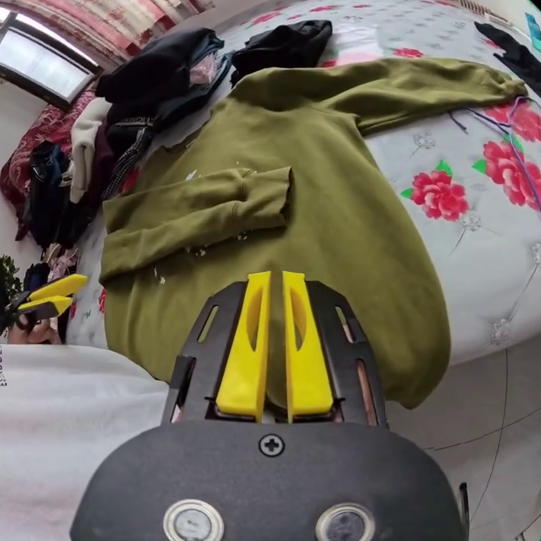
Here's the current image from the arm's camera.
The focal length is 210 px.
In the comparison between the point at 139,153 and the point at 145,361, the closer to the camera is the point at 145,361.
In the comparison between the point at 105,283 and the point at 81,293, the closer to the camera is the point at 105,283.
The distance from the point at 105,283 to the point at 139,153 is 44.8cm.
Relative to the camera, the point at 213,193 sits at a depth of 32.2cm.
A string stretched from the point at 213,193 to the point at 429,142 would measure 33.3cm.
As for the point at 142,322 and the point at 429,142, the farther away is the point at 142,322.
